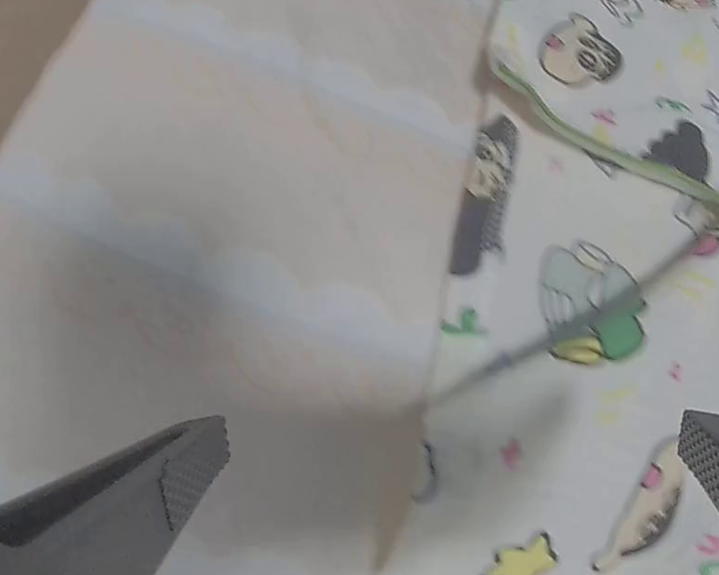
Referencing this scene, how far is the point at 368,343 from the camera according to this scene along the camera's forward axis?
5.65 inches

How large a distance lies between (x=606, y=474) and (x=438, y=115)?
0.138 m

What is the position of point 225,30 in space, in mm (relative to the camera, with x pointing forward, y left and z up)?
(157, 51, 89)

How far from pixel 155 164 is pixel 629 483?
0.603ft

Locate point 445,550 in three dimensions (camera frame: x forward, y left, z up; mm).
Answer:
(133, -22, -77)

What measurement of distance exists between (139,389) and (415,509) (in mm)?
81

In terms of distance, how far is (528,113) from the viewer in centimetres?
17.3

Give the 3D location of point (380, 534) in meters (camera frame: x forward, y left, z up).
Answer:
(0.132, -0.004, -0.069)

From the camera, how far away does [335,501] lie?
132 mm

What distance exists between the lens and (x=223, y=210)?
0.472ft

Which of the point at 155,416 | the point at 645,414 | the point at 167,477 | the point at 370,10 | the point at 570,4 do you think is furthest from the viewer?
the point at 570,4

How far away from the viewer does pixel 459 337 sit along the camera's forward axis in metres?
0.147

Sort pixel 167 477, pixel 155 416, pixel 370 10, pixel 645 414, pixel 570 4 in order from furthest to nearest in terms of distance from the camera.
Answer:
pixel 570 4
pixel 370 10
pixel 645 414
pixel 155 416
pixel 167 477

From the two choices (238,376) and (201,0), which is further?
(201,0)

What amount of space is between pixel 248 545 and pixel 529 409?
0.089 metres

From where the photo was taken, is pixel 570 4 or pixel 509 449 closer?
pixel 509 449

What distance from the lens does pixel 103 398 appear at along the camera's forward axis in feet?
0.419

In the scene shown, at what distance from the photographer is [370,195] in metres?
0.154

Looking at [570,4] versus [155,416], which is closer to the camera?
[155,416]

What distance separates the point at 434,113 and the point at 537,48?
63 millimetres

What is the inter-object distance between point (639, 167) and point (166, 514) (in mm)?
199

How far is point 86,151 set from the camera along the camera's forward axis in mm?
142

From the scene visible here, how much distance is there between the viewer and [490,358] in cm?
14.6
